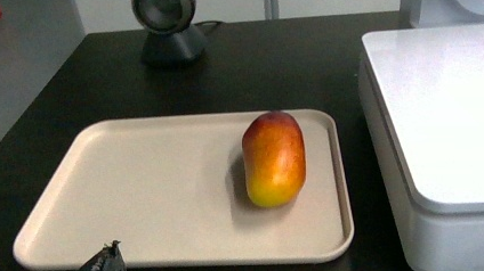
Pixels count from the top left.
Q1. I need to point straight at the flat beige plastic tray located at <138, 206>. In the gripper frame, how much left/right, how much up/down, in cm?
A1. left by 12.9 cm; down by 20.8 cm

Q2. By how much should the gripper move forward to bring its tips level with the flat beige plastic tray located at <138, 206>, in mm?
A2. about 281 mm

